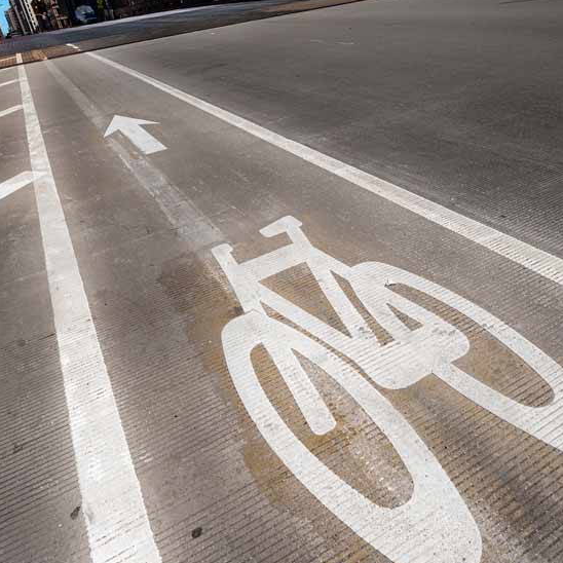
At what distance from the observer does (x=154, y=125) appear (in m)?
6.69

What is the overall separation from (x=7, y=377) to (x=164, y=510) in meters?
1.32

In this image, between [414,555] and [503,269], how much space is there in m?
1.86

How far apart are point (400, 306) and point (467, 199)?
159 cm

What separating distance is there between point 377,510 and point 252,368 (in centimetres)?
90

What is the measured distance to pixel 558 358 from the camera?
218cm

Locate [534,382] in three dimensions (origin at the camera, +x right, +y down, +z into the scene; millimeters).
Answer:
(1137, 457, 2063)

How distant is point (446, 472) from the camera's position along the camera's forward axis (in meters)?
1.75

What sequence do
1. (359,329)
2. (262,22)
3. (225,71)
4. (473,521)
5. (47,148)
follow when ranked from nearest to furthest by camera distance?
(473,521) < (359,329) < (47,148) < (225,71) < (262,22)

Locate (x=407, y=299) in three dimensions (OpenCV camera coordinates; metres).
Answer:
(0.72, 0.10, 2.61)

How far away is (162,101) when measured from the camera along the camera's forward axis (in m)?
8.01

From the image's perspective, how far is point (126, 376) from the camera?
232 centimetres

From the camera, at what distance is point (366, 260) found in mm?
3012

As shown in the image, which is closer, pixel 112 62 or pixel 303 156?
pixel 303 156

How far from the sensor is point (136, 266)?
3.29m

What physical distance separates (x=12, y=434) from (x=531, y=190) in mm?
3983

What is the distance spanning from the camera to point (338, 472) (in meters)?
1.77

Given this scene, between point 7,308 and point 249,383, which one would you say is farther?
point 7,308

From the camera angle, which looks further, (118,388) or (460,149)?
(460,149)

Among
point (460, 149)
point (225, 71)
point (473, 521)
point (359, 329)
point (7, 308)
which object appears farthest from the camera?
point (225, 71)

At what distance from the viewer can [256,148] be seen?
531 cm

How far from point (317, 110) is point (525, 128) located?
2.67m

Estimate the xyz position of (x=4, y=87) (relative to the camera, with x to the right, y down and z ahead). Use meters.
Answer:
(-7.97, -5.57, 12.38)
